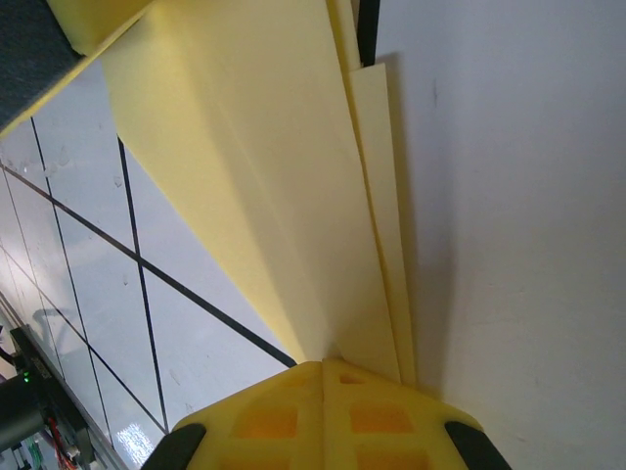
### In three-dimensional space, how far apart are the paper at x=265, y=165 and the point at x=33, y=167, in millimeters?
Looks like 201 millimeters.

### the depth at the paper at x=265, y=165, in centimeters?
That's 8.5 centimeters.

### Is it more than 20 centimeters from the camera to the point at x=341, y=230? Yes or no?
No.

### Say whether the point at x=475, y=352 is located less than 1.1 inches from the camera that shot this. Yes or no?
No.

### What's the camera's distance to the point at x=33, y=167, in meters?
0.218 meters, roughly.

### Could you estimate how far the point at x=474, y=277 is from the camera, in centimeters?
The camera is 6.3 centimeters from the point at x=474, y=277.

